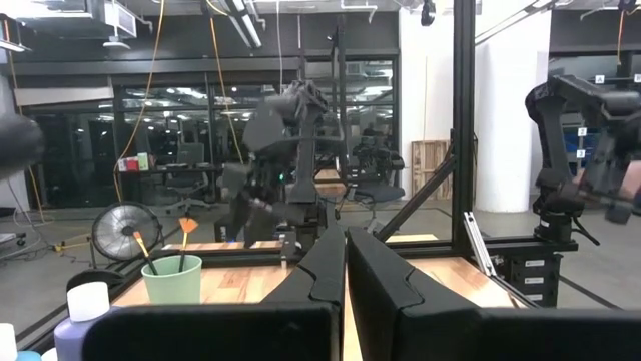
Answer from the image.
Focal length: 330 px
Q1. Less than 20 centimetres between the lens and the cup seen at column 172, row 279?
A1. no

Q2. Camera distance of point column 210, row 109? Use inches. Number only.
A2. 162.3

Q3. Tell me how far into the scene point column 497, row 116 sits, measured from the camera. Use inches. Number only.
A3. 144.0

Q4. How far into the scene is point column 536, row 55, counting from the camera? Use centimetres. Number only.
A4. 357.7

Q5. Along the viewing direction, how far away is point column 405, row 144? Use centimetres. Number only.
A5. 408.0

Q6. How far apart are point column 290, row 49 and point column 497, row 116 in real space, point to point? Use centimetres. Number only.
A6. 257.9

